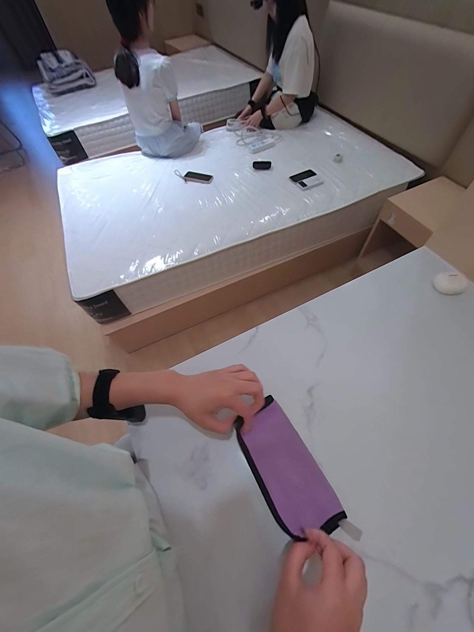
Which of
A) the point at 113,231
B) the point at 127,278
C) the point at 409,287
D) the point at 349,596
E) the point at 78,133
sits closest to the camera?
the point at 349,596

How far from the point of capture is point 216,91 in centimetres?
208.8

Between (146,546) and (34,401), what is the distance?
0.188 metres

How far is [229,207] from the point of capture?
4.622 feet

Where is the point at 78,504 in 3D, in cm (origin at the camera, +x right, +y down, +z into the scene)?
(-14.3, 17.0, 22.9)

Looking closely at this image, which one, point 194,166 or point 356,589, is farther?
point 194,166

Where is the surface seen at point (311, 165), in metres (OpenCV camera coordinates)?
(0.425, -0.864, 1.460)

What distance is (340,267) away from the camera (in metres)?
1.594

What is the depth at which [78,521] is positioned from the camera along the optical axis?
0.724ft

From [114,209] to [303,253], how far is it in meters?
1.084

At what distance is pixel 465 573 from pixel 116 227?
161.1cm

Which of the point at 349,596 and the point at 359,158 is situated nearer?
the point at 349,596

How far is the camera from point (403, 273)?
574 mm

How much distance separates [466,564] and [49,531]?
0.499m

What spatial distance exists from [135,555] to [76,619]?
0.221 feet

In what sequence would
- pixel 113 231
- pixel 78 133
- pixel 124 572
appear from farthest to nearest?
pixel 78 133, pixel 113 231, pixel 124 572

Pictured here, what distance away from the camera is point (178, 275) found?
121.7 cm

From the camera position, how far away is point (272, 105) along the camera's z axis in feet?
5.156

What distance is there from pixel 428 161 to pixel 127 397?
195.2 cm

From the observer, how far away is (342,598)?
0.824ft

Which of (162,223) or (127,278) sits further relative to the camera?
(162,223)

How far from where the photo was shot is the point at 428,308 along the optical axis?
0.556 metres

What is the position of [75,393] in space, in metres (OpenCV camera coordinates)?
(-0.223, 0.107, 0.352)
